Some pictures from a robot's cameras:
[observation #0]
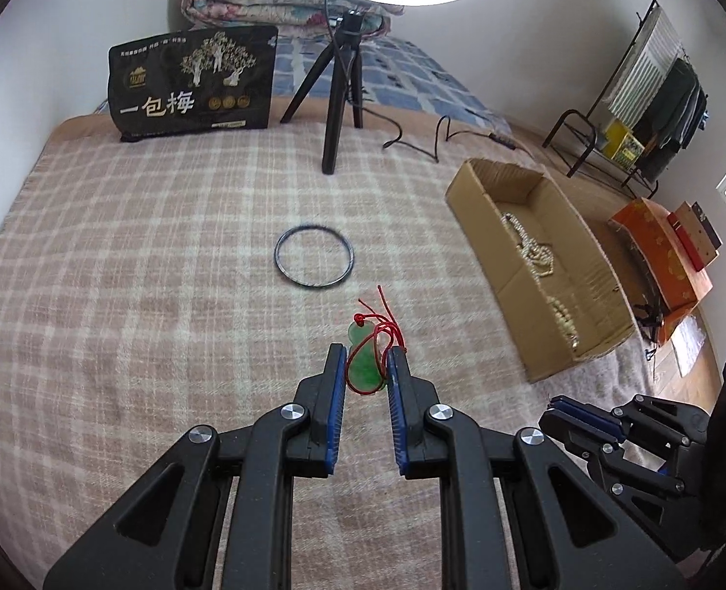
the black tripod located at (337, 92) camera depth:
28.8 cm.
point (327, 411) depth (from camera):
8.3 cm.
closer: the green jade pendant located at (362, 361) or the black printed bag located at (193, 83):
The green jade pendant.
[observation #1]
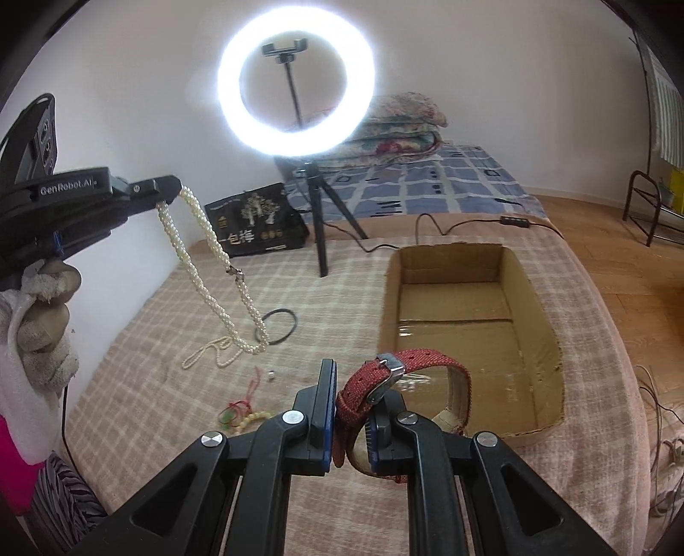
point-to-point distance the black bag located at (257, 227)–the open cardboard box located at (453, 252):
41.6 cm.
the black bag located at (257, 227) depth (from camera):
55.2 cm.
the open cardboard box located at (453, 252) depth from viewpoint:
34.4 cm.
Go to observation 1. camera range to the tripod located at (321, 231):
45.8 cm.
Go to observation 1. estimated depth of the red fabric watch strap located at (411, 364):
8.7 cm.
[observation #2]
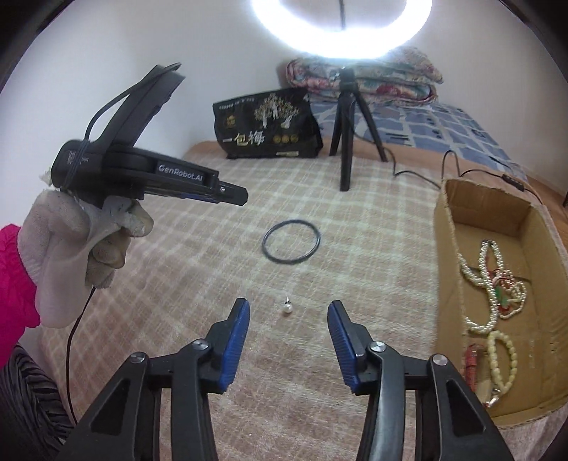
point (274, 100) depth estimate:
36.1 cm.
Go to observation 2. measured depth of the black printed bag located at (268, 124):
40.0 cm.
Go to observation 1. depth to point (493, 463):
5.1 cm.
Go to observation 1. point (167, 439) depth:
26.2 cm.
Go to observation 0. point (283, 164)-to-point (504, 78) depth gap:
102.1 cm.
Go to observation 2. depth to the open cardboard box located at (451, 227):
15.4 cm.
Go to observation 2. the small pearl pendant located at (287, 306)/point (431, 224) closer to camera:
The small pearl pendant located at (287, 306).
